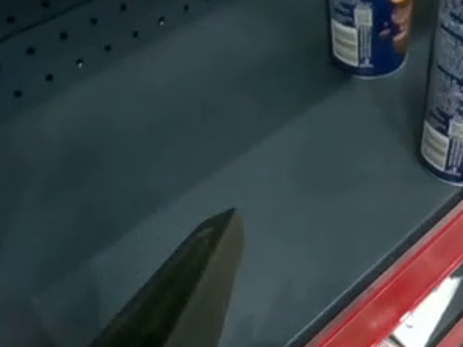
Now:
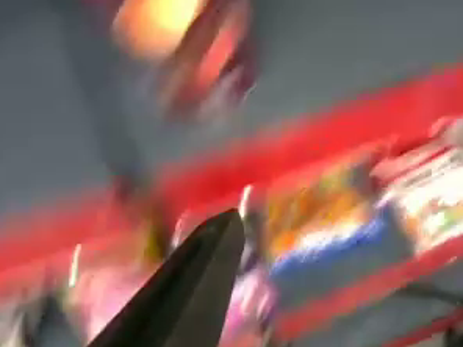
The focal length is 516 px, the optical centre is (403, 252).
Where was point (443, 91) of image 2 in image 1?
out of view
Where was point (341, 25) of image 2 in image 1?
hidden
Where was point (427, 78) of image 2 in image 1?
out of view
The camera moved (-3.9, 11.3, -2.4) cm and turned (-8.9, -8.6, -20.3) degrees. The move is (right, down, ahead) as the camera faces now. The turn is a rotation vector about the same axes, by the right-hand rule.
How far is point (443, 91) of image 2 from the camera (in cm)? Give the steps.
Same point in image 1: out of view, so can't triangulate
Depth: about 34.4 cm
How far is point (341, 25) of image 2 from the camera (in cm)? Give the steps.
Same point in image 1: hidden, so can't triangulate
Depth: about 35.0 cm
